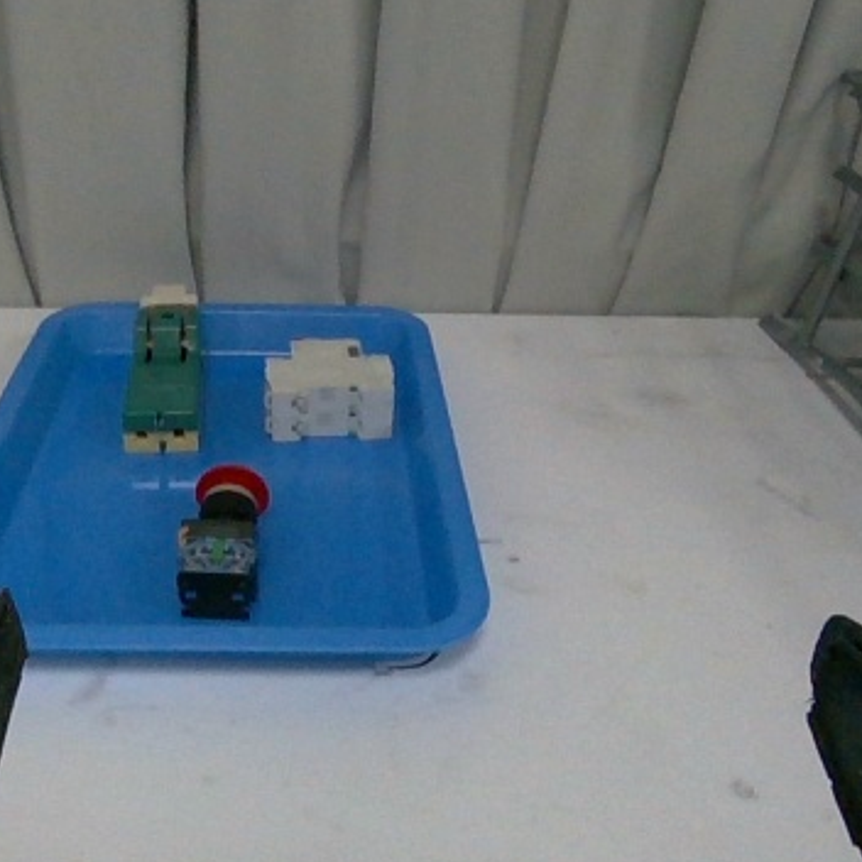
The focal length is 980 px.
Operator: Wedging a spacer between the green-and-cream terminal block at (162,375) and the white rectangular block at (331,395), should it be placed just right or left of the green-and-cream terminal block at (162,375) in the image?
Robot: right
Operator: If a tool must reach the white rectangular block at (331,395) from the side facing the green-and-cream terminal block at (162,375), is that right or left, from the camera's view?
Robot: left
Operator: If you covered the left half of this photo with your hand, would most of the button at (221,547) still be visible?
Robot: no
